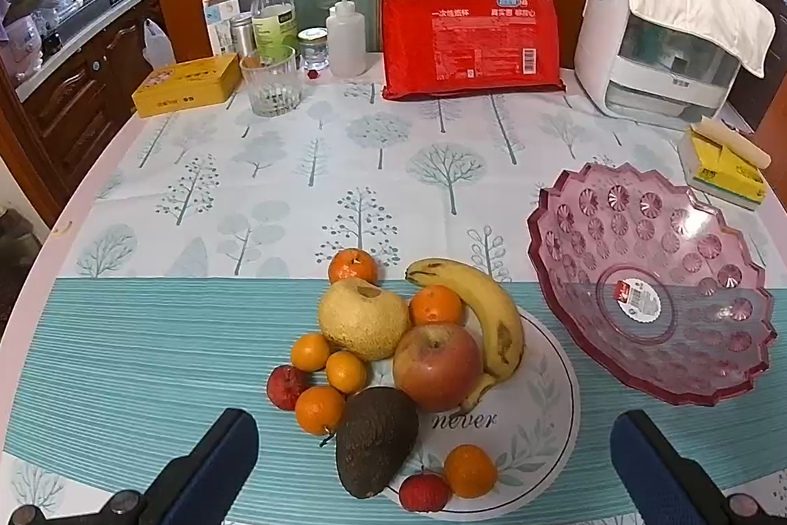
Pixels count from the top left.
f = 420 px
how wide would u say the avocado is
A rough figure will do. 52 millimeters
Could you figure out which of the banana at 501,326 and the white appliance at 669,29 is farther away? the white appliance
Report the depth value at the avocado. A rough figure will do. 268 millimeters
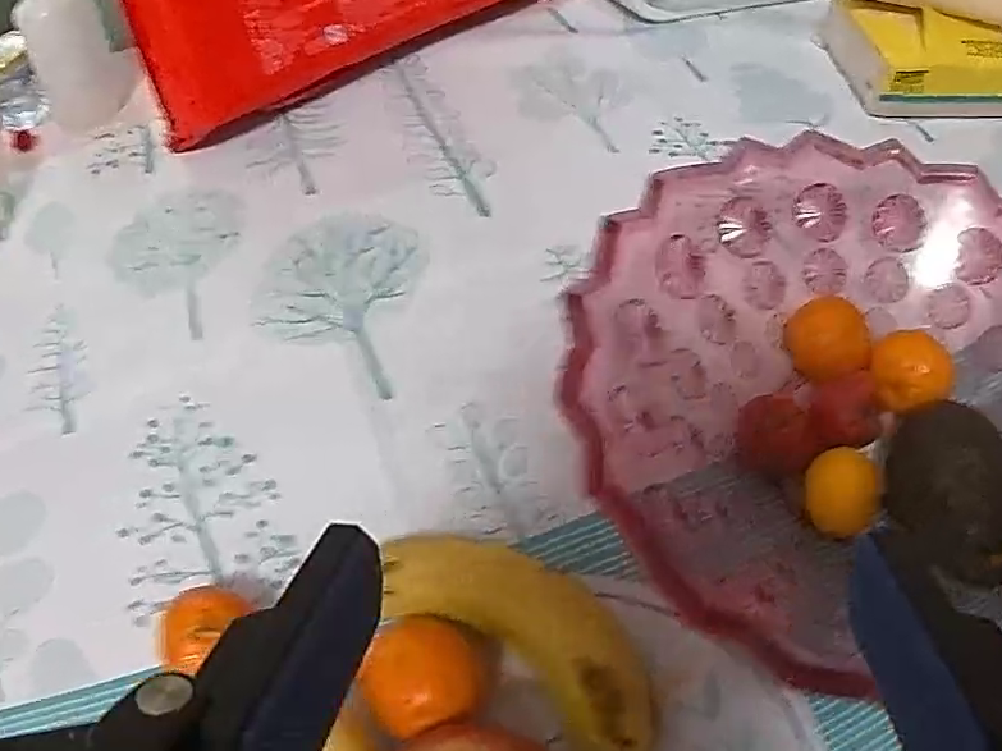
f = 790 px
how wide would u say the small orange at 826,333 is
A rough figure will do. 38 millimeters
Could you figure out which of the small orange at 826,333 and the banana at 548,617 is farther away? the small orange
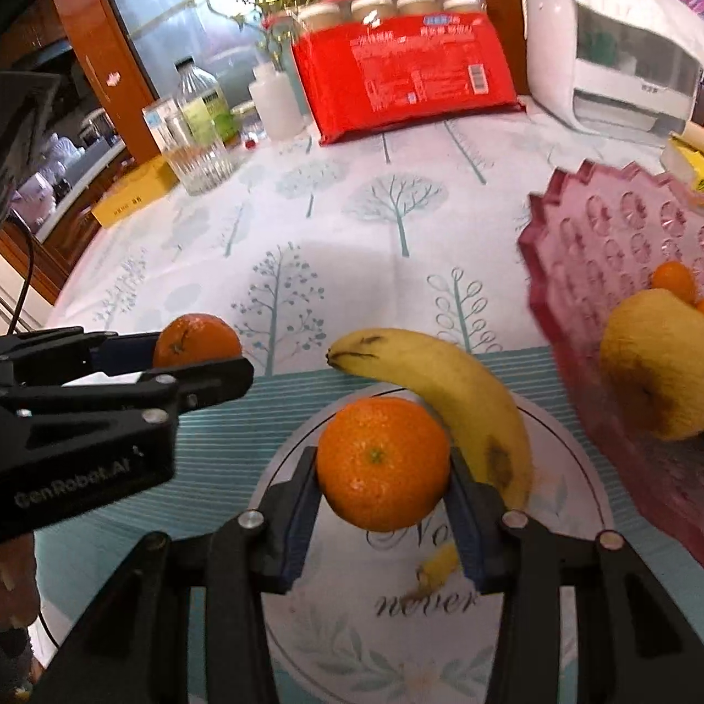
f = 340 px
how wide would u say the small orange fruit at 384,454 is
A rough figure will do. 42 millimeters
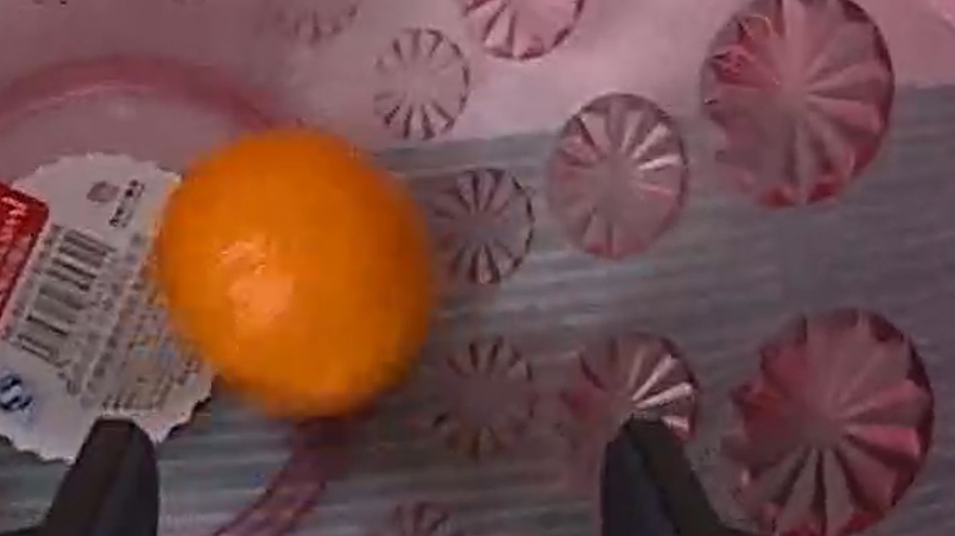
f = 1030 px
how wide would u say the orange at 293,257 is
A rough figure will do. 39 millimeters
